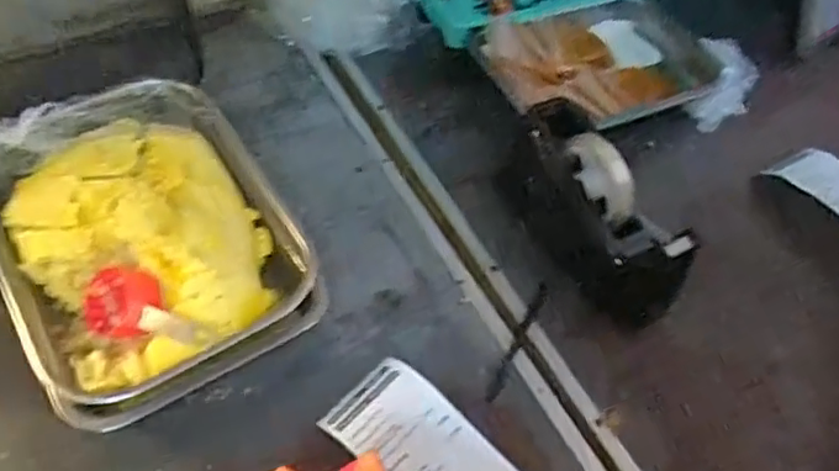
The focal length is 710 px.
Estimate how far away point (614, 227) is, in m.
0.59
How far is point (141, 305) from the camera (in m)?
0.53
